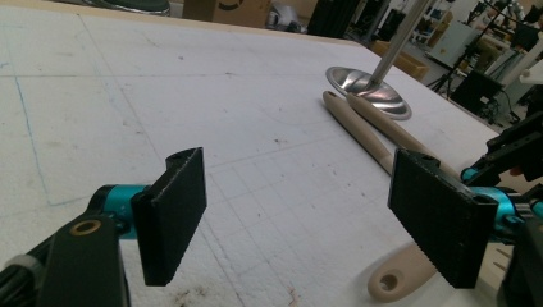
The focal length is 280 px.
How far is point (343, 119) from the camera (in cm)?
32.6
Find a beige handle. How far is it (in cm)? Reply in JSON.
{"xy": [406, 271], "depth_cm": 16.6}
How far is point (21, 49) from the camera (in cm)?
23.5
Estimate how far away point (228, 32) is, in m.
0.453
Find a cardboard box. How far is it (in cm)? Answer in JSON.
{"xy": [243, 13], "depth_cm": 184.4}
